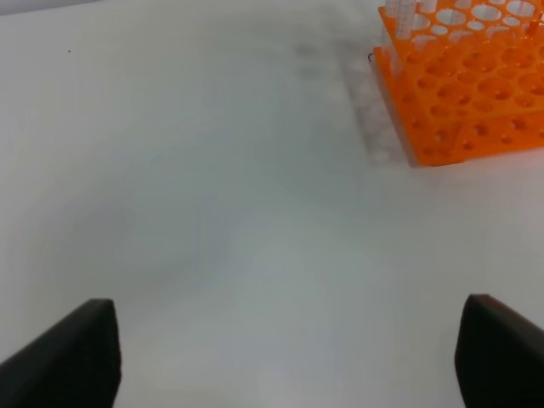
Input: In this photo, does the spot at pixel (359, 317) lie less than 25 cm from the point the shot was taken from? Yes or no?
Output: no
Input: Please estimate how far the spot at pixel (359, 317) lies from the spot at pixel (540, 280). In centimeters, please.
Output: roughly 13.0 cm
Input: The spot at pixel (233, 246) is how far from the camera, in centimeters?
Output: roughly 38.2 cm
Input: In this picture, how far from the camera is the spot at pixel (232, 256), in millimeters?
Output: roughly 376 mm
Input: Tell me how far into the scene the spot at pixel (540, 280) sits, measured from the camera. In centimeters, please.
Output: roughly 35.9 cm
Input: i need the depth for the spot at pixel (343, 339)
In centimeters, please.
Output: roughly 33.4 cm
